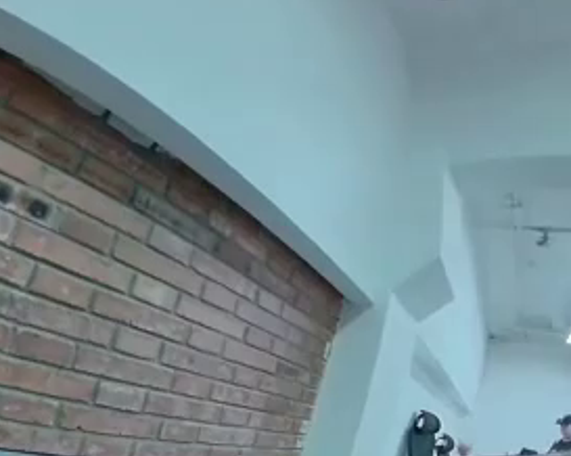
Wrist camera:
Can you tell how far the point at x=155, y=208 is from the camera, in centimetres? 65.4
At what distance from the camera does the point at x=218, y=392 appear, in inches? 27.9
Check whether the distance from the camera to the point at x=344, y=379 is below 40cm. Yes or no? No.
